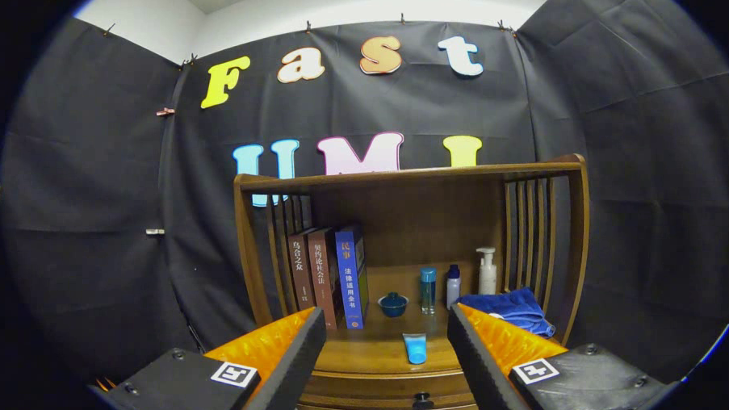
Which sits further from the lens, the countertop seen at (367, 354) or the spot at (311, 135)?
I'd go with the spot at (311, 135).
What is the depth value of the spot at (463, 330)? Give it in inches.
About 4.2 inches from the camera.
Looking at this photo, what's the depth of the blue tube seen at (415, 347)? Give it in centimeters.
Depth: 42.1 centimeters.
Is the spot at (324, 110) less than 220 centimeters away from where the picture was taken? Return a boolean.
true
